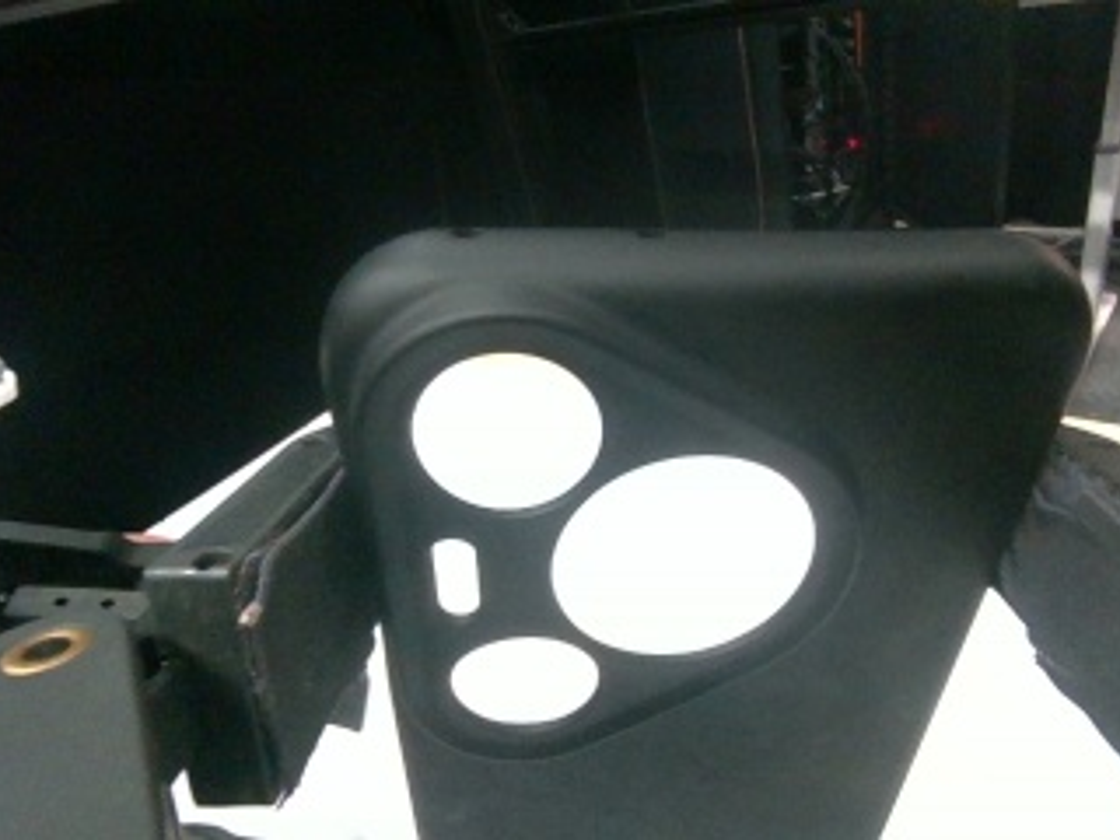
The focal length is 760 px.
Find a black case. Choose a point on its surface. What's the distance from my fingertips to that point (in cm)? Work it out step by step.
Where the fingertips would meet: at (674, 462), depth ≈ 11.2 cm
Black case: at (859, 358), depth ≈ 7.3 cm
Ahead = object depth - fingertip depth = 7.3 - 11.2 = -3.9 cm
Right of the fingertips ≈ 1.5 cm
Down from the fingertips ≈ -1.2 cm
Straight-line distance = √(ahead² + right² + down²) = √((-3.9)² + 1.5² + (-1.2)²) = 4.3 cm
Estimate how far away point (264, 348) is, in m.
1.227
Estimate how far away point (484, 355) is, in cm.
6.8
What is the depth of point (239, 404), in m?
1.205
